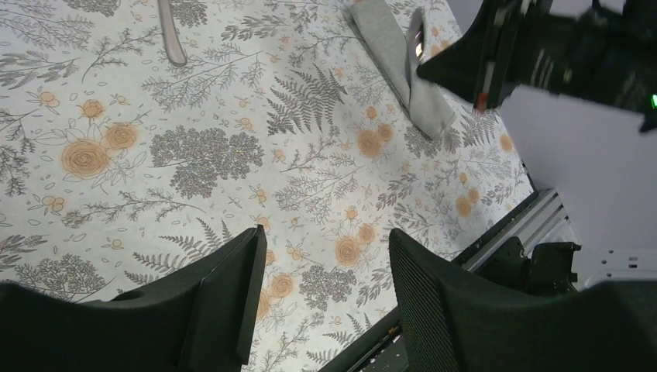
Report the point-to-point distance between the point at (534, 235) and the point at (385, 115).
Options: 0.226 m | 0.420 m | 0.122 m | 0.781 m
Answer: 0.420 m
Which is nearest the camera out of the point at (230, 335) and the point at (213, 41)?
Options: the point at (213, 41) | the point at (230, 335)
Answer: the point at (230, 335)
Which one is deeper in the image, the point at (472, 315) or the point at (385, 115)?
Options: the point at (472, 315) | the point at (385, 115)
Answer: the point at (385, 115)
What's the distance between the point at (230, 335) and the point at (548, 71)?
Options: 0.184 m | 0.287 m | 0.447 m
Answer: 0.287 m
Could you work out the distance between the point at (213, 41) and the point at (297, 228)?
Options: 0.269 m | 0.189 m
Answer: 0.269 m
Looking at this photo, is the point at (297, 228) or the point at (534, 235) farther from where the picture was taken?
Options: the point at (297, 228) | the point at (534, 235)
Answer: the point at (534, 235)
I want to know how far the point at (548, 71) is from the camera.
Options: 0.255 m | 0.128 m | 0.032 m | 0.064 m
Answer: 0.255 m
